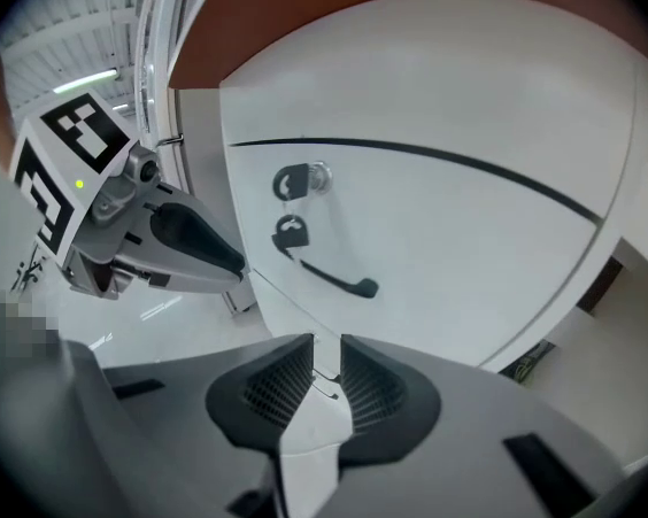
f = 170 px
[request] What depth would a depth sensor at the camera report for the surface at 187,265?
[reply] 11.4 cm
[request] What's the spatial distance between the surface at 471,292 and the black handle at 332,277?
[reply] 9.8 cm
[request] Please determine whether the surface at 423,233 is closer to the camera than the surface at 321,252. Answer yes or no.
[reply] yes
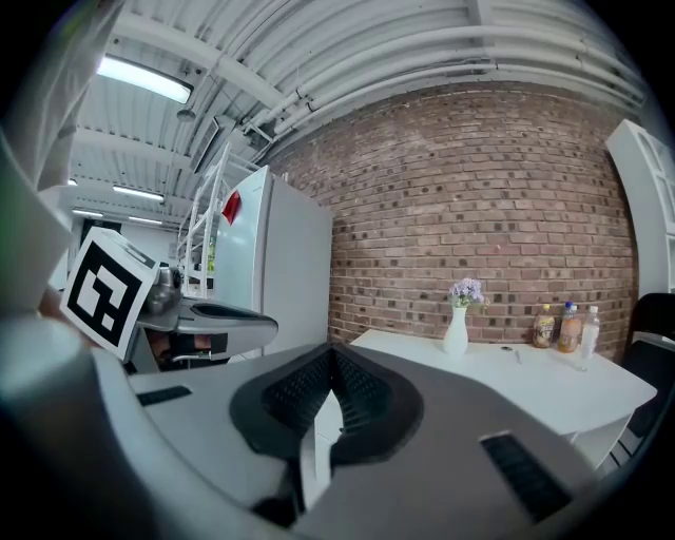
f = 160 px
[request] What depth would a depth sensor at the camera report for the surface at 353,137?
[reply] 106.7 cm
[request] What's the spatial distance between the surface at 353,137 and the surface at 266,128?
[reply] 104.4 cm
